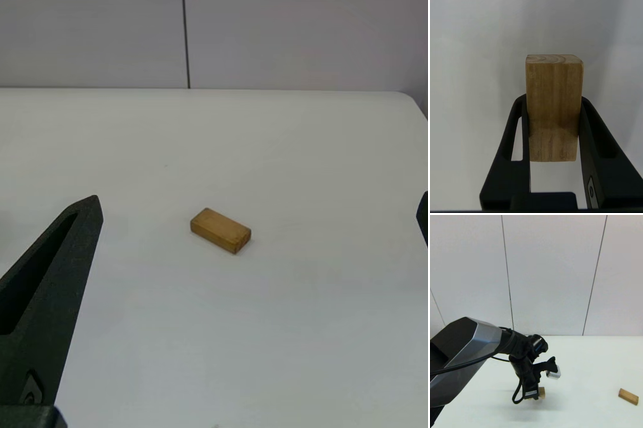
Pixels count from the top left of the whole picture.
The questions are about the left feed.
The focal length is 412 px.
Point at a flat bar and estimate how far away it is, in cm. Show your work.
Pixel: (221, 230)
Endpoints: (193, 217), (245, 243)
Apparent size = sqrt((245 - 193)^2 + (243 - 217)^2) = 58 px
Actual size: about 6.0 cm
Distance from the camera = focal length * actual size / apparent size = 412 * 6.0 / 58 = 42.6 cm
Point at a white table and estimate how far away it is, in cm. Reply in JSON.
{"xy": [206, 349], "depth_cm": 31.5}
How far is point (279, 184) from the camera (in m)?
0.479
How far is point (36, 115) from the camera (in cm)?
62.0
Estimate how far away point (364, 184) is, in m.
0.477
